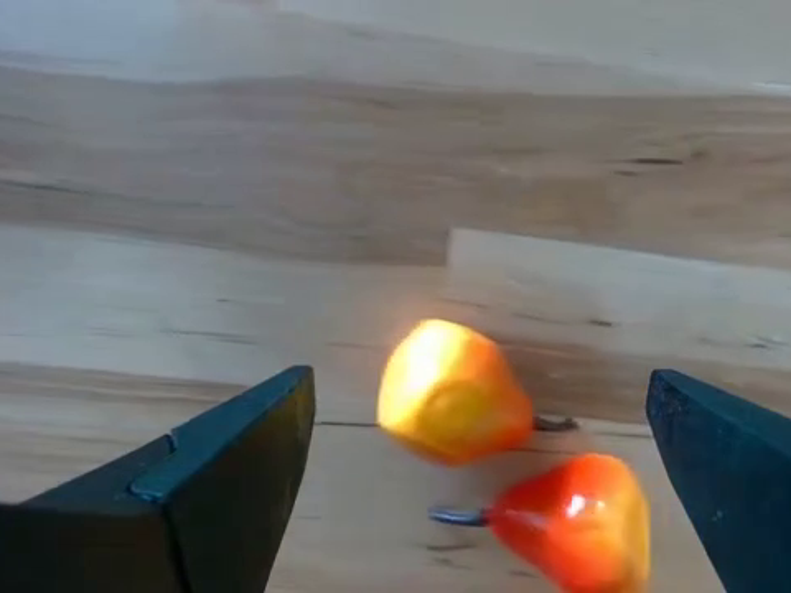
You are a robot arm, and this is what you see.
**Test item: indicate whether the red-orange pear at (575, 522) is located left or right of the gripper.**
right

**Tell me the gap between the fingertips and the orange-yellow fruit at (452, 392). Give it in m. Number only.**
0.01

